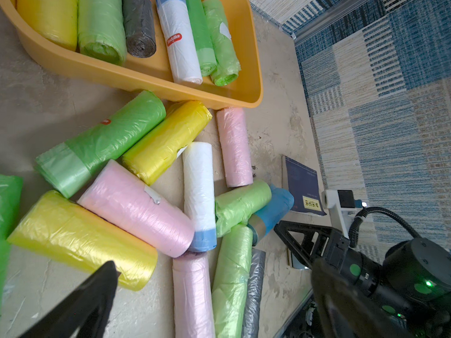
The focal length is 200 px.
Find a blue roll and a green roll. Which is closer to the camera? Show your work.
Blue roll: at (276, 204), depth ~ 39.1 cm
Green roll: at (107, 139), depth ~ 21.1 cm
Depths: 21.1 < 39.1
Answer: green roll
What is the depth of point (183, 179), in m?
0.307
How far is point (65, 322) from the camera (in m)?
0.063
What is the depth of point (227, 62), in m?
0.340
